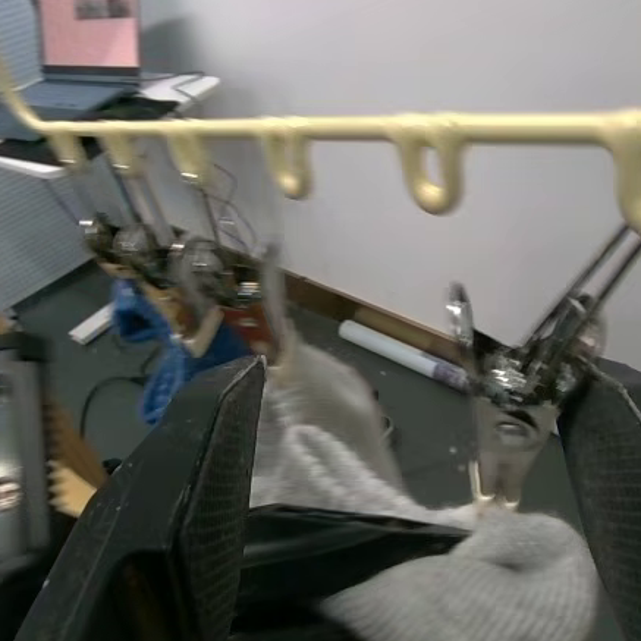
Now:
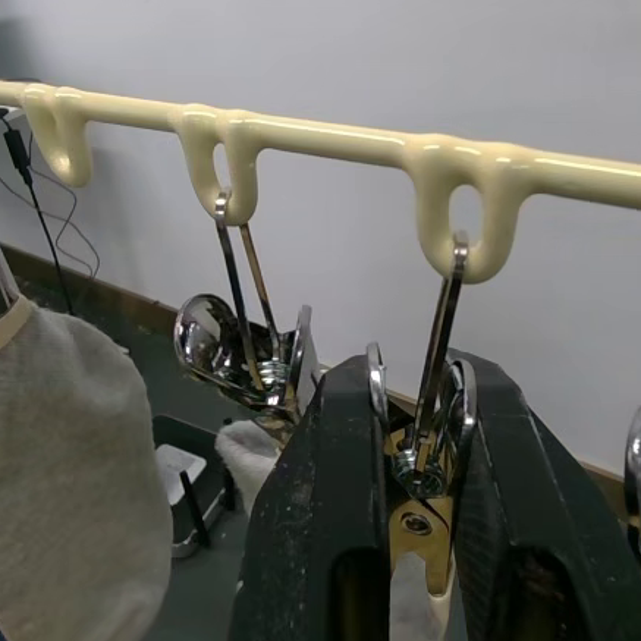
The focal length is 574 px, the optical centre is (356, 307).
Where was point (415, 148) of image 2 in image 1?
moved
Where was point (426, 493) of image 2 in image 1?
on the gripper
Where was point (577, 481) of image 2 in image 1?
on the gripper
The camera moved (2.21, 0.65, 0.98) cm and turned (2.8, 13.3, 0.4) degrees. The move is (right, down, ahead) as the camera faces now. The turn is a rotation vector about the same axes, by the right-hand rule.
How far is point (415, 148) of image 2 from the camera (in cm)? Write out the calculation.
In image 1: it moved, so can't triangulate
Estimated depth ≈ 9.5 cm
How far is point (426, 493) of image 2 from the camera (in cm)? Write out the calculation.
In image 1: it moves with the camera, so can't triangulate
Estimated depth ≈ 8.8 cm
